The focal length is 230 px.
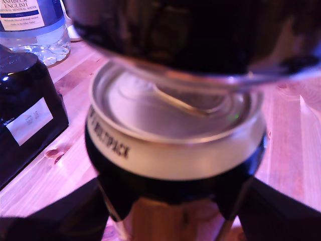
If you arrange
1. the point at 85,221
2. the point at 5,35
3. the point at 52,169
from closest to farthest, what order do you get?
the point at 85,221 → the point at 52,169 → the point at 5,35

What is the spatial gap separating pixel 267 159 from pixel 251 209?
0.857 ft

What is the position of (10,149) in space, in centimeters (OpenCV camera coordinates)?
(-19.4, 3.3, 28.8)

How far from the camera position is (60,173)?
0.314 metres

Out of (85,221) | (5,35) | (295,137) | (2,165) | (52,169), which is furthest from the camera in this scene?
(5,35)

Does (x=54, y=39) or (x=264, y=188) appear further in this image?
(x=54, y=39)

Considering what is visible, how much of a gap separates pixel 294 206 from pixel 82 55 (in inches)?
22.39

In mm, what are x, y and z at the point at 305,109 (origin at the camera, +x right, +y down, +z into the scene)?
(261, -25, 422)

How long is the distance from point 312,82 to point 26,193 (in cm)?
56.0

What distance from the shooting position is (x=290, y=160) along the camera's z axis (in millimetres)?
336

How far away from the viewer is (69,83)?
1.547 ft

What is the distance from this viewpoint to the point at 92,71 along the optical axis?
0.506 m

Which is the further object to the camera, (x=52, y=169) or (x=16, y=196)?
(x=52, y=169)

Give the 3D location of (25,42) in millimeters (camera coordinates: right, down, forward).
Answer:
(-277, -162, 456)

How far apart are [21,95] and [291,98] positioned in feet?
1.497

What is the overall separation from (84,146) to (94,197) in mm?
263

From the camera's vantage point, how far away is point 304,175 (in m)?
0.318

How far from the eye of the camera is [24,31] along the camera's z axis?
440 millimetres

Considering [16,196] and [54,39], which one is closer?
[16,196]

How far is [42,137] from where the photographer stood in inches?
13.02

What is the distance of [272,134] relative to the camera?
374 mm

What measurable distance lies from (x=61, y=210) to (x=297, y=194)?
305 mm

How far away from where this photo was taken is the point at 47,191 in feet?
0.964
